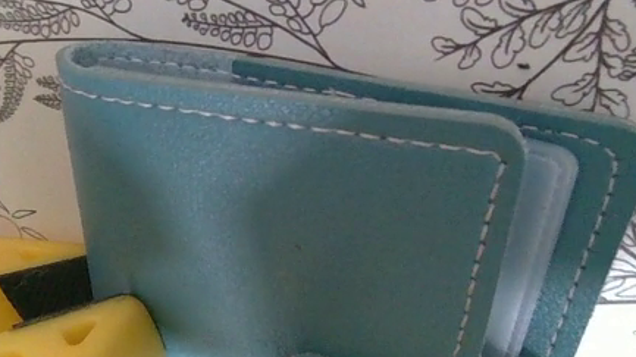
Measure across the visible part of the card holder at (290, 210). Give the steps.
True size ≈ 7.9 cm
Edge pixels: (82, 221), (603, 275)
Size in pixels = sqrt((603 - 82)^2 + (275 - 221)^2) = 524 px
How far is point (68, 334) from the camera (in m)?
0.090
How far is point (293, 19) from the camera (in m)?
0.084
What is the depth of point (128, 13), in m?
0.092
